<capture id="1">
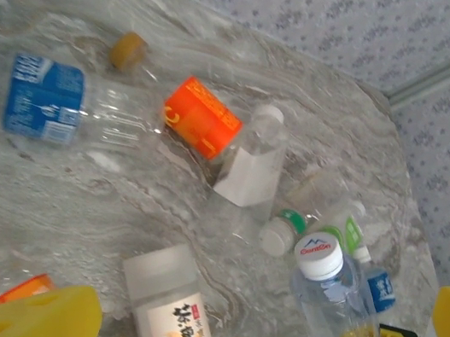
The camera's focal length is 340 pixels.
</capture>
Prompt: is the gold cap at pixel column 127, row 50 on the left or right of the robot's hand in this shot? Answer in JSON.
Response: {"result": "left"}

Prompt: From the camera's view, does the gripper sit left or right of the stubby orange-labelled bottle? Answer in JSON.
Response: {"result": "right"}

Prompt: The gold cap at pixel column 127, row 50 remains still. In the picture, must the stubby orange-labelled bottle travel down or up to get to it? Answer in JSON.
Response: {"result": "up"}

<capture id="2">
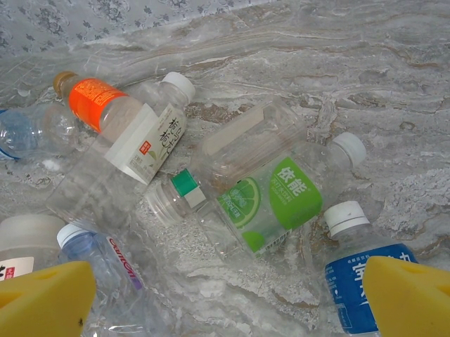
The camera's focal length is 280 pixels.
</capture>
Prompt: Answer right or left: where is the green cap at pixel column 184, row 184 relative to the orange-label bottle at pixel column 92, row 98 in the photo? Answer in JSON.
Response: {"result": "right"}

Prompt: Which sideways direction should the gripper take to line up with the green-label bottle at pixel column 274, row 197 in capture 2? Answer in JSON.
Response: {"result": "right"}

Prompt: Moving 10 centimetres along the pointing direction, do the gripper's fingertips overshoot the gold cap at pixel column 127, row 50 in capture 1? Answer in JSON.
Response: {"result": false}

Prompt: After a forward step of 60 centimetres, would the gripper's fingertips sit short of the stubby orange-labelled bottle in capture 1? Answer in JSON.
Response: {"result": false}

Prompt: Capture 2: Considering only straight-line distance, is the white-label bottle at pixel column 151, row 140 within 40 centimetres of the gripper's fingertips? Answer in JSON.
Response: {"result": true}

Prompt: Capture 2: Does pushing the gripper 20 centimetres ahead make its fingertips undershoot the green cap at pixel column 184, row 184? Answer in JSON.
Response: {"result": false}

